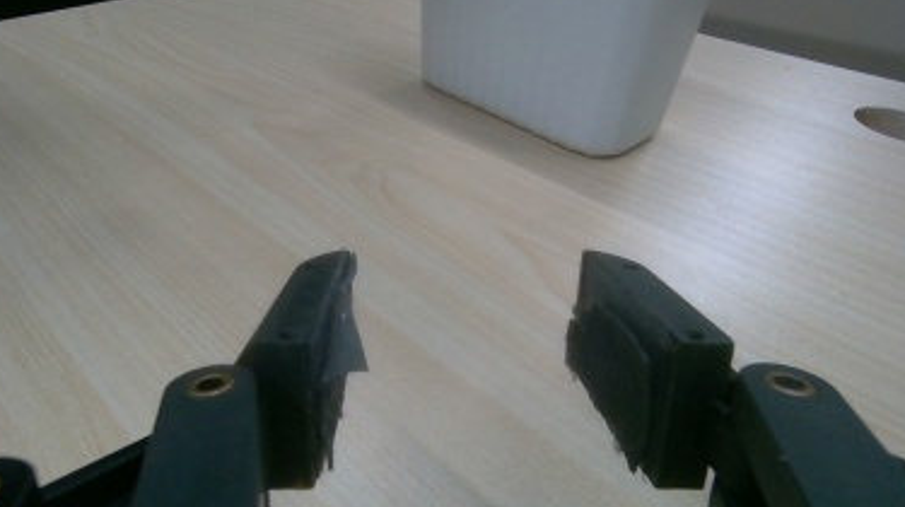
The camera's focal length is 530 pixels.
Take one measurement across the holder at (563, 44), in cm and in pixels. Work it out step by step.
Real span ≈ 14.1 cm
Edge pixels: (423, 61), (684, 61)
Apparent span = 684 − 423 = 261 px
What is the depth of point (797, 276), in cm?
20.4
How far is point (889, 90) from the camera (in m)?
0.34
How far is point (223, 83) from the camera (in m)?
0.33
